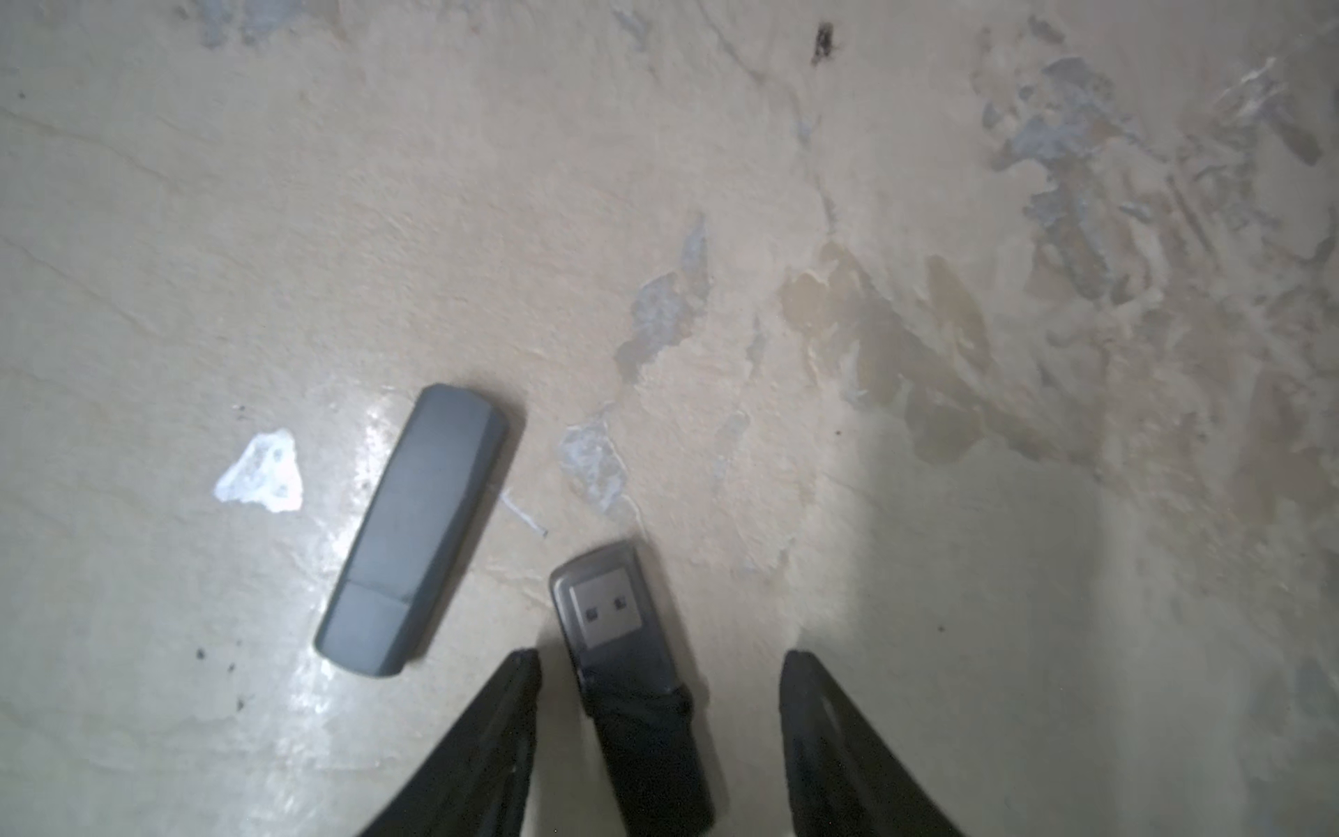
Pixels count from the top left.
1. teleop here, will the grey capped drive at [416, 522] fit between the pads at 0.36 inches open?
no
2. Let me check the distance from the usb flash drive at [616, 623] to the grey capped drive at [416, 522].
1.8 inches
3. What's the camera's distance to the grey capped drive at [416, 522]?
3.8 inches
